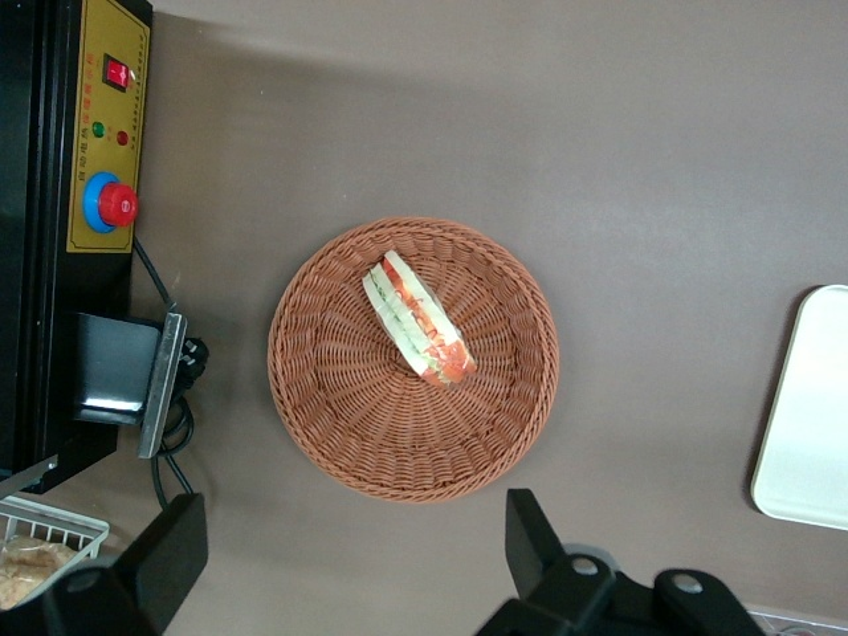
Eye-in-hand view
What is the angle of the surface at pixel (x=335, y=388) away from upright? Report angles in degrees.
87
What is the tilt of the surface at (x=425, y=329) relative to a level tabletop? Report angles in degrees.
24
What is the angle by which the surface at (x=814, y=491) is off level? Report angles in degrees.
1
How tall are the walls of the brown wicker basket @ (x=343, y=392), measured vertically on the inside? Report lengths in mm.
46
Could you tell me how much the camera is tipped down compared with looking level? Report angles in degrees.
83
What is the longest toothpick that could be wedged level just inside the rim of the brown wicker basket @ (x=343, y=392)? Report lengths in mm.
273
